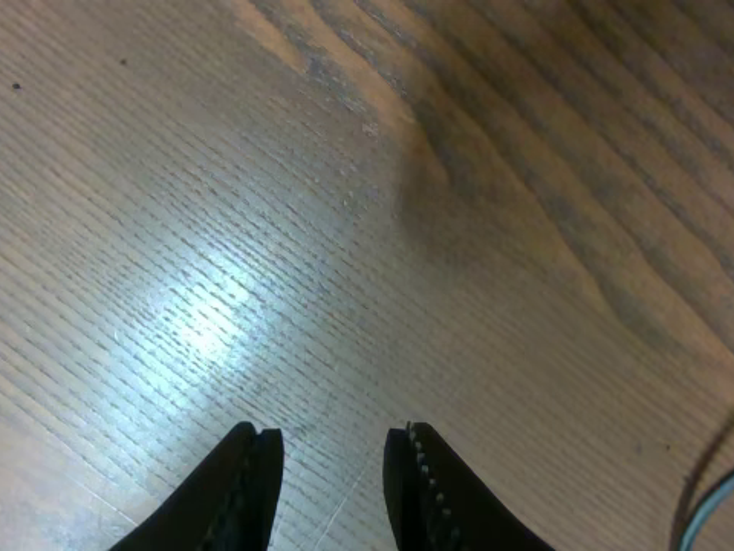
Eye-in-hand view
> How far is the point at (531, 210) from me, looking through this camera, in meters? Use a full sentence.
The z-distance from the camera to the point at (531, 210) is 0.175 meters.
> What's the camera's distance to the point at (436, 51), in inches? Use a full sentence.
Measured from the camera, the point at (436, 51) is 6.4 inches away.
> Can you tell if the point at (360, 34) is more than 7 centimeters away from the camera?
Yes
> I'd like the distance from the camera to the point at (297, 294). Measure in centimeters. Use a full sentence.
The range from the camera to the point at (297, 294) is 18.3 centimeters.
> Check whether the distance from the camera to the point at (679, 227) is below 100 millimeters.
No
